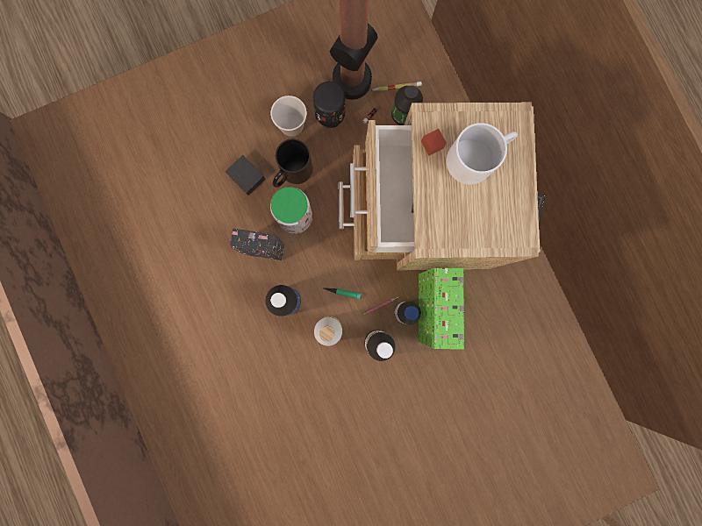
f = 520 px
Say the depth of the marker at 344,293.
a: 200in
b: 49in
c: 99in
b
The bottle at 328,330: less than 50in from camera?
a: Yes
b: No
a
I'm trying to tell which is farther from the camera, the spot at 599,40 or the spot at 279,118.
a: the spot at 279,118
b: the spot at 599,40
a
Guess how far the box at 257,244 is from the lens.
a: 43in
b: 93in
a
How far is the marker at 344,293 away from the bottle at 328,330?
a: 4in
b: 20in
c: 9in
c
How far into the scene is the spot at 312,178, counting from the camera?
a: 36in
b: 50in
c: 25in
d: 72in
b
